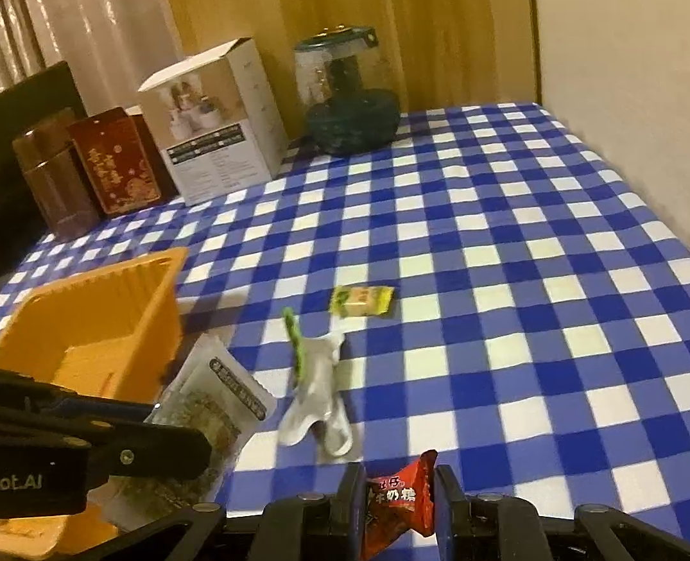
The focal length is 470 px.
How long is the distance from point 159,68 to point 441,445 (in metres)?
1.621

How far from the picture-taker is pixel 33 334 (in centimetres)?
41.5

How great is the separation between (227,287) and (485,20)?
0.521 m

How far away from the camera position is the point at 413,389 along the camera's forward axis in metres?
0.294

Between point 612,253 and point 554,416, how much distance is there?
6.96 inches

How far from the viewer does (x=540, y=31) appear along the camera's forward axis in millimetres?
599

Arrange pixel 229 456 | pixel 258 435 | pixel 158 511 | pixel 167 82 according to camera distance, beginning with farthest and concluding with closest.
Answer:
1. pixel 167 82
2. pixel 258 435
3. pixel 229 456
4. pixel 158 511

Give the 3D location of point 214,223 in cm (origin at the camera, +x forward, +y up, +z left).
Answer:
(57.2, 7.2, 15.9)

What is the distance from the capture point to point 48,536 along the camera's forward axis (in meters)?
0.190

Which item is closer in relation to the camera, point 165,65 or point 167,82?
point 167,82

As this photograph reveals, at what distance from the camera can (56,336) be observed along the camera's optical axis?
43.5 centimetres

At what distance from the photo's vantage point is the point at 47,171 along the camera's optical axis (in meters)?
0.622

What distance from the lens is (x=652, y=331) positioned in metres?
0.278

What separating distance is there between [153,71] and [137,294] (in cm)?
137.1

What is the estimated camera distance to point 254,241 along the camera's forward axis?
0.505 m

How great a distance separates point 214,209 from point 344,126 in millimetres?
194

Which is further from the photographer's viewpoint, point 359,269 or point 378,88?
point 378,88

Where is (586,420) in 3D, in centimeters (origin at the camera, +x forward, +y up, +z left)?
(24.1, -7.7, -13.8)

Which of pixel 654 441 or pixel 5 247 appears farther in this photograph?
pixel 5 247

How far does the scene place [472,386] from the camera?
28.5cm

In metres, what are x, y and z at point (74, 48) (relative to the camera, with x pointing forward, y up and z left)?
(1.359, 0.854, 0.958)

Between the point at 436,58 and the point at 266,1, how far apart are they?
0.852ft

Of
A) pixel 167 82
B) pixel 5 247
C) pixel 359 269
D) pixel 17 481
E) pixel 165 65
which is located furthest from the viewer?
pixel 165 65
